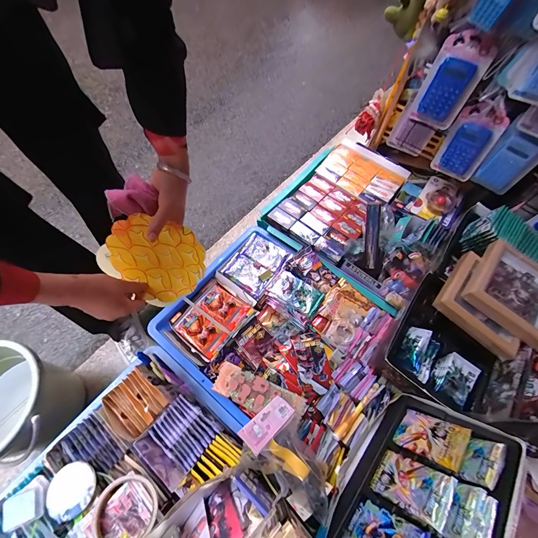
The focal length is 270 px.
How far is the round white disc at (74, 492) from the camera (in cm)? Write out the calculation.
Endpoints: (70, 463), (70, 521)
Actual span ≈ 9.1 cm
Span in the image = 521 - 463 = 58 px
Depth = focal length * actual span / span in the image = 270 * 9.1 / 58 = 42.4 cm
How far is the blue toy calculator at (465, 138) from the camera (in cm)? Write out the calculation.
Endpoints: (500, 95), (444, 174)
Actual span ≈ 21.0 cm
Span in the image = sqrt((500 - 444)^2 + (174 - 95)^2) = 97 px
Depth = focal length * actual span / span in the image = 270 * 21.0 / 97 = 58.5 cm
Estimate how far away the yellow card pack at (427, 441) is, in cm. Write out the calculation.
Endpoints: (398, 426), (465, 452)
Actual span ≈ 11.2 cm
Span in the image = sqrt((465 - 398)^2 + (452 - 426)^2) = 72 px
Depth = focal length * actual span / span in the image = 270 * 11.2 / 72 = 42.0 cm
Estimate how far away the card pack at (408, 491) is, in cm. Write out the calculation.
Endpoints: (375, 472), (450, 507)
Actual span ≈ 11.7 cm
Span in the image = sqrt((450 - 375)^2 + (507 - 472)^2) = 83 px
Depth = focal length * actual span / span in the image = 270 * 11.7 / 83 = 38.1 cm
